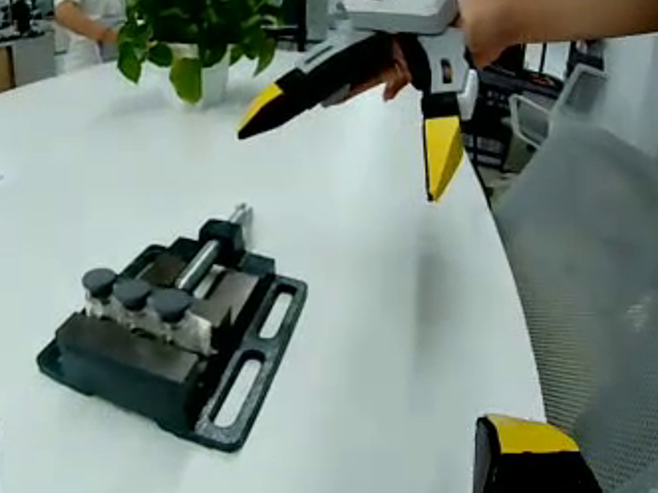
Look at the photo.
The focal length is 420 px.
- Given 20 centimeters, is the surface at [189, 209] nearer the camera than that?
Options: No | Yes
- No
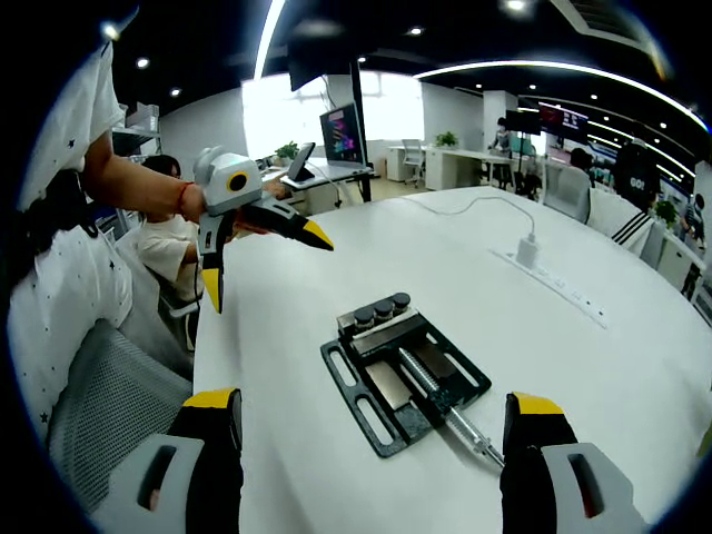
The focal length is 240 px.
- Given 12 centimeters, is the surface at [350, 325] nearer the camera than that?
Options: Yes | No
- No
